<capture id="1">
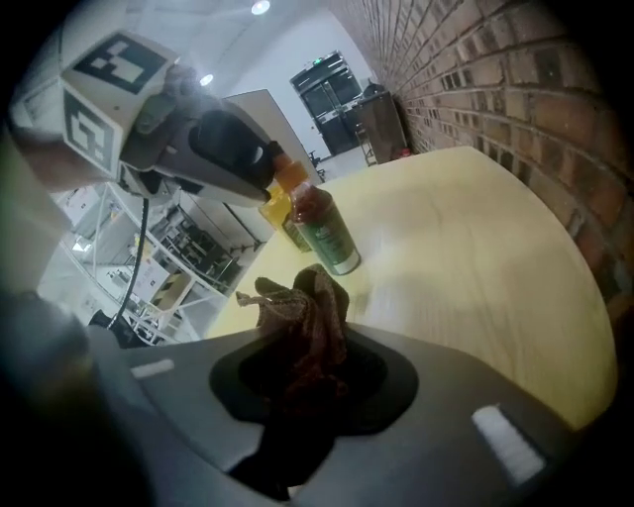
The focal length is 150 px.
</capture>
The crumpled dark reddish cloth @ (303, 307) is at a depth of 0.10 m.
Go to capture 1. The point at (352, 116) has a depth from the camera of 3.75 m.
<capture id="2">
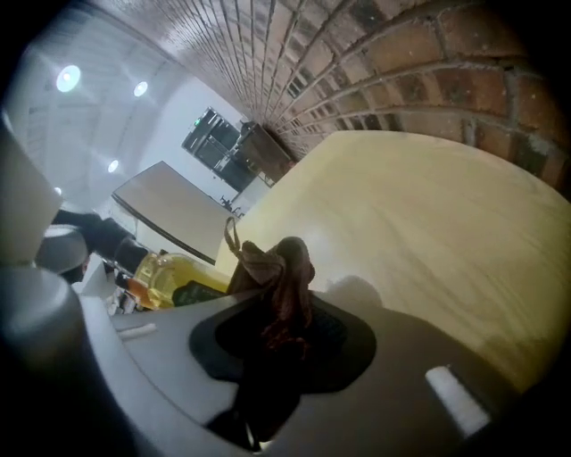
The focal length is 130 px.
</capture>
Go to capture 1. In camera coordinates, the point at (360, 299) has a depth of 0.17 m.
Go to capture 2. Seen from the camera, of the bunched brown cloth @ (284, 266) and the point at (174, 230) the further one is the point at (174, 230).
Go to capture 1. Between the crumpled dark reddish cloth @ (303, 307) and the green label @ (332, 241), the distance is 0.09 m.
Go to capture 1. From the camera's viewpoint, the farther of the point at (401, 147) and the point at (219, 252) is the point at (219, 252).
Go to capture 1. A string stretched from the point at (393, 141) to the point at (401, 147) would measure 0.14 m.
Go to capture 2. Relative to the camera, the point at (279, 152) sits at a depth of 1.74 m.
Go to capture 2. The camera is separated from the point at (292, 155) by 1.90 m.
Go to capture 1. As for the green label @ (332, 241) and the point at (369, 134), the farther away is the point at (369, 134).
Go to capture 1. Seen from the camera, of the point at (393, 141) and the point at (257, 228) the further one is the point at (257, 228).
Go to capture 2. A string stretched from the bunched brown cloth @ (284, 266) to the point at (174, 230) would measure 1.65 m.
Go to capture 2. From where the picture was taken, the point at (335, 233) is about 0.17 m away.
